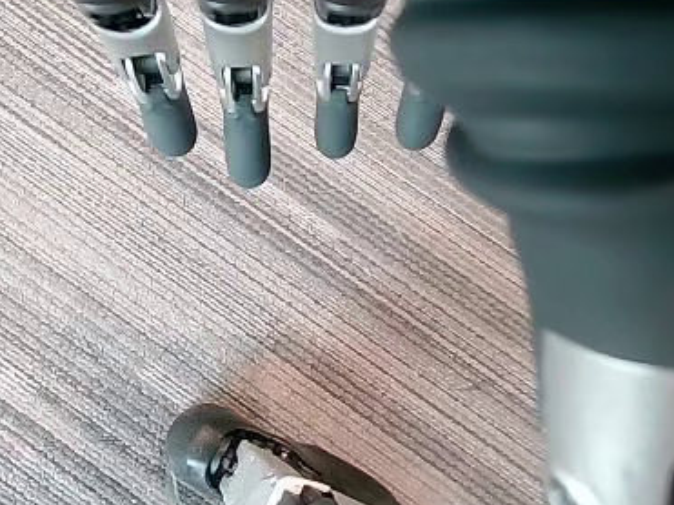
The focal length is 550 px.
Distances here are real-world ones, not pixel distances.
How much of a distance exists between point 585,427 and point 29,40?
53.8cm

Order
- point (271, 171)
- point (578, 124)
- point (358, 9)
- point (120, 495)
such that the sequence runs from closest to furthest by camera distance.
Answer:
point (578, 124) < point (358, 9) < point (120, 495) < point (271, 171)

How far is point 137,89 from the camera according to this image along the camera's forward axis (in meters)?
0.14

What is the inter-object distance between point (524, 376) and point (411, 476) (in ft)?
0.42

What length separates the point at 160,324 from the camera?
43.4 cm

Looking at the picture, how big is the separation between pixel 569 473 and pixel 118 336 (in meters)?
0.41

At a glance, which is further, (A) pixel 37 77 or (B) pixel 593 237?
(A) pixel 37 77

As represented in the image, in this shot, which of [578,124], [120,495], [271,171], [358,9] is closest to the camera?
[578,124]

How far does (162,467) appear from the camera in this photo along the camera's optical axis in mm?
409

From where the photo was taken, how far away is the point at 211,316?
441mm

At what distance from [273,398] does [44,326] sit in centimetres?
19.2

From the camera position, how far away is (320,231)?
0.47 m

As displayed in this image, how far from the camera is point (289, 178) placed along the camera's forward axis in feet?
1.58

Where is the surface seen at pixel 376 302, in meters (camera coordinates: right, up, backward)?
(0.032, -0.042, -0.465)

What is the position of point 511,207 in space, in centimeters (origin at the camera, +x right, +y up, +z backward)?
(2.0, 0.5, -6.4)

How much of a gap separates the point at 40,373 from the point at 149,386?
8.5cm

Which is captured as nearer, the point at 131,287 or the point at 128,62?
the point at 128,62

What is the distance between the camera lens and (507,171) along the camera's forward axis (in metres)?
0.06

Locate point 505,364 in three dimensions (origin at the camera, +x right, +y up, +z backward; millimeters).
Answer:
(140, -93, -473)

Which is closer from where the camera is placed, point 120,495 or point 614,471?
point 614,471

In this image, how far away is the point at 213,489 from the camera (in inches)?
15.19

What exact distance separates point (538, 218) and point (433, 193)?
1.471 feet

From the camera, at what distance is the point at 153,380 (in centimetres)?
42.3
